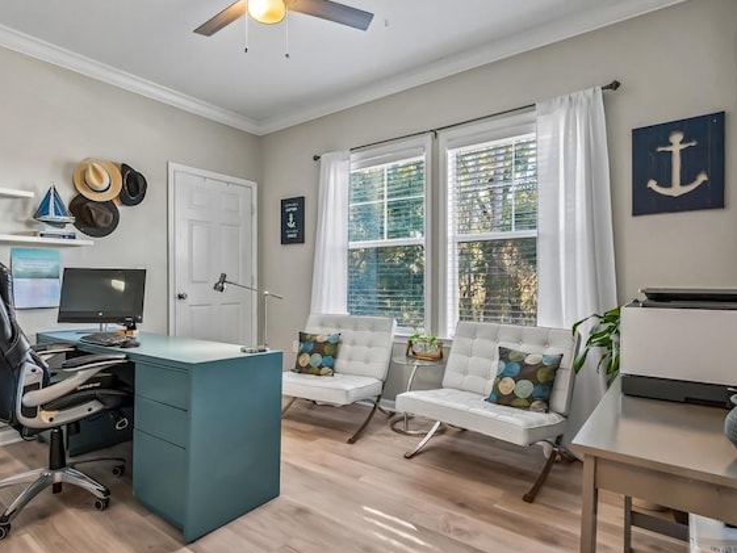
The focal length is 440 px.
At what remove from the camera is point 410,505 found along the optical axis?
216 centimetres

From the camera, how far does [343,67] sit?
343 cm

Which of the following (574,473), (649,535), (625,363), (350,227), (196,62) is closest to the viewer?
(625,363)

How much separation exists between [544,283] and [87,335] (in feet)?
9.67

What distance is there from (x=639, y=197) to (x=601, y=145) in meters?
0.39

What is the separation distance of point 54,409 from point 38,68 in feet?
8.21

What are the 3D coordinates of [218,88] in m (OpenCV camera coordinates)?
(-1.31, -1.64, 3.77)

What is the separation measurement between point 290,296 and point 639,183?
3.04 metres

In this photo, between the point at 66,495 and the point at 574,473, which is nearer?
the point at 66,495

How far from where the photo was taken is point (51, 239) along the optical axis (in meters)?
2.98

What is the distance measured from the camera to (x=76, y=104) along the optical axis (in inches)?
128

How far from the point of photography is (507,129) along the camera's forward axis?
10.4 feet

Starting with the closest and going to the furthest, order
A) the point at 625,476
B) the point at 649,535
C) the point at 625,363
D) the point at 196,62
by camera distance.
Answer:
the point at 625,476, the point at 625,363, the point at 649,535, the point at 196,62

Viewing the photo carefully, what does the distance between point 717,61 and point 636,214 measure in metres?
0.88

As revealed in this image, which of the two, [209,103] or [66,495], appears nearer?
[66,495]

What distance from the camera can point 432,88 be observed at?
350cm

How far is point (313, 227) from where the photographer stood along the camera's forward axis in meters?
4.23

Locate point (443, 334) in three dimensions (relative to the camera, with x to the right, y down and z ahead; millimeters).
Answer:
(576, 448, 3432)

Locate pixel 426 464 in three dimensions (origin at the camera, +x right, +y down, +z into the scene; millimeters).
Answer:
(343, 1126, 2655)

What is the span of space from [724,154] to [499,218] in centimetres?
127

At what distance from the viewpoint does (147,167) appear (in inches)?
146

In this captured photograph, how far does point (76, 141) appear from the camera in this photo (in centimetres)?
324

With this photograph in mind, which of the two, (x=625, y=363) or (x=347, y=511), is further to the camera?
(x=347, y=511)
